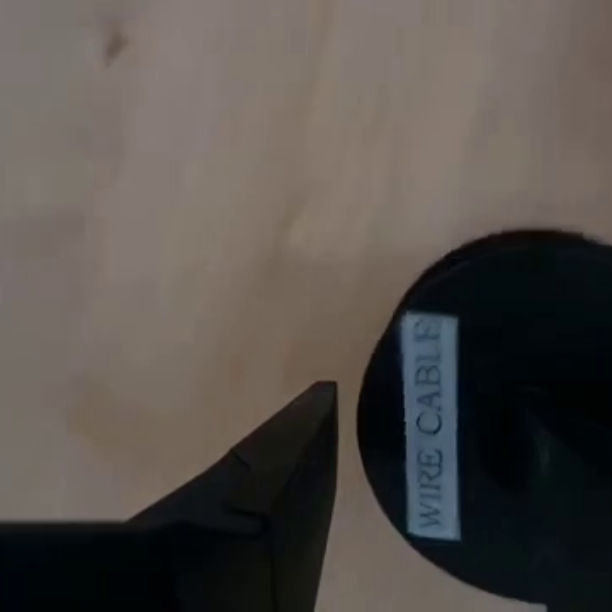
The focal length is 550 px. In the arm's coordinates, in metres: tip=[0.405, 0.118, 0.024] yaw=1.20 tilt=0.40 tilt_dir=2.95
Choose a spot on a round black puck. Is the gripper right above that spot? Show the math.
Round black puck: pixel (555, 408)
Where the gripper would land: (420, 406)
Gap right in the picture ≈ 0.023 m
Gap up in the picture ≈ 0.002 m
Picture right, in the arm's axes = (cos(yaw), sin(yaw)) = (cos(1.20), sin(1.20)) = (0.362, 0.932)
Picture up, in the arm's axes = (-sin(yaw), cos(yaw)) = (-0.932, 0.362)
Move = gap right × picture right + gap up × picture up = 0.023 × (0.362, 0.932) + 0.002 × (-0.932, 0.362) = (0.006, 0.022) m
Goal = tip + move = (0.405, 0.118) + (0.006, 0.022) = (0.411, 0.140) m
Length of the move = √(0.006² + 0.022²) = 0.023 m
Lined up (within 0.02 m)? 0.023 ≥ 0.02, so no
